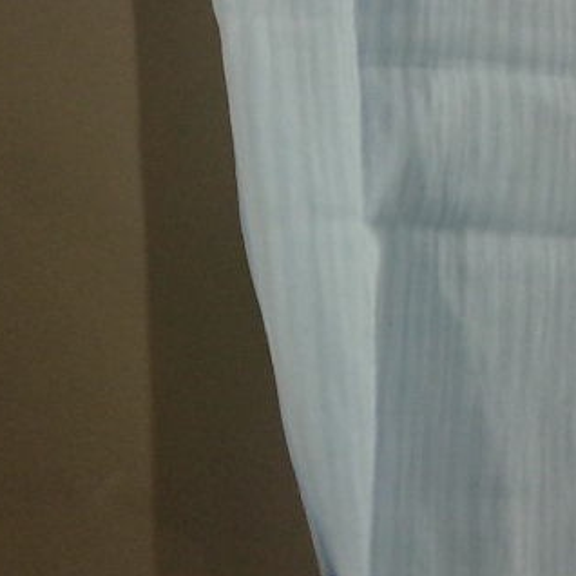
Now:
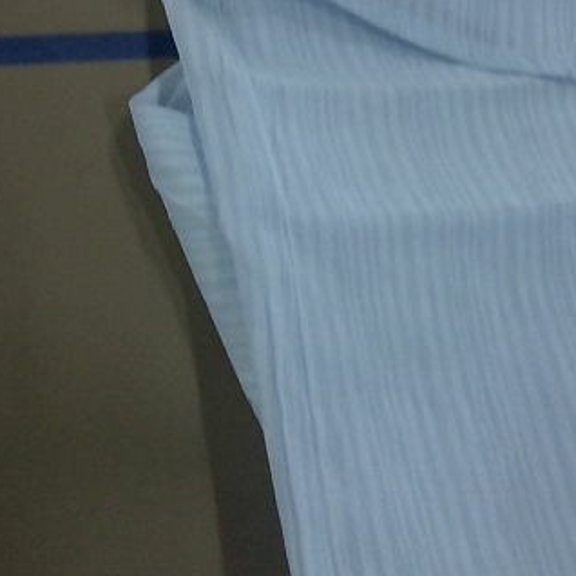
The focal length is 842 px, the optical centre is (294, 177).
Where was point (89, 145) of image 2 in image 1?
out of view
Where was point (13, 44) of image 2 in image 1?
out of view
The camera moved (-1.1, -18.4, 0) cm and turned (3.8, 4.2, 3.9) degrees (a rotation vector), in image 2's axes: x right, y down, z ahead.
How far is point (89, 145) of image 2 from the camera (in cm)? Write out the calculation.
Match in image 1: out of view, so can't triangulate
Depth ≈ 25.2 cm
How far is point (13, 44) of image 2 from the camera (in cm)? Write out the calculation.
Match in image 1: out of view, so can't triangulate
Depth ≈ 25.6 cm
